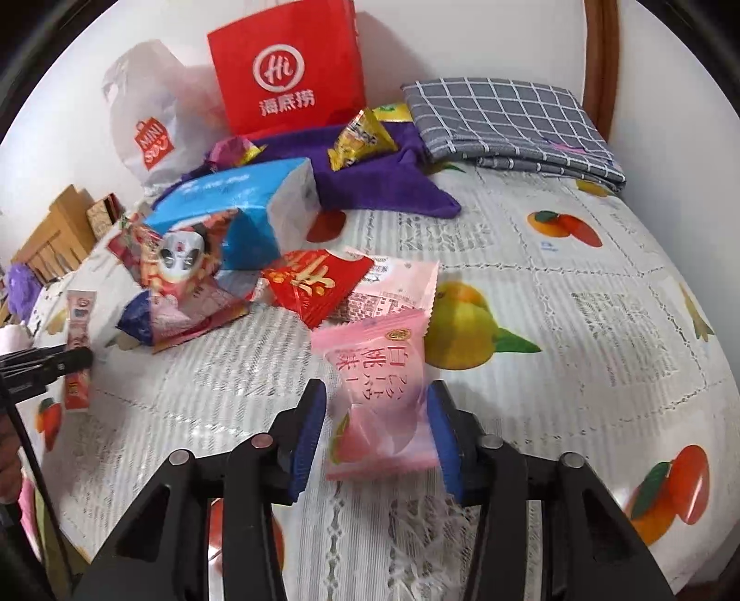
> Would you say the red packet located at (x=319, y=282) lies more than 30 centimetres from where the camera is? Return a boolean.
false
> Relative to the spot at pixel (x=310, y=319), how far back does the folded grey checked cloth located at (x=503, y=120) sit? Answer in centimeters.
17.9
> What's the camera depth reading for the purple cloth located at (x=383, y=184)? Answer in centimeters.
22.8
> Find out if the pink peach snack packet located at (x=379, y=393) is farther than 6.6 centimetres from the camera
Return a boolean.
true
> Order the spot at pixel (x=343, y=114) and the table located at (x=577, y=323) by distance to the camera: which is closest?
table located at (x=577, y=323)
> Can you tell how far the spot at pixel (x=432, y=334) is from the camera? Answer in centimeters.
15.4
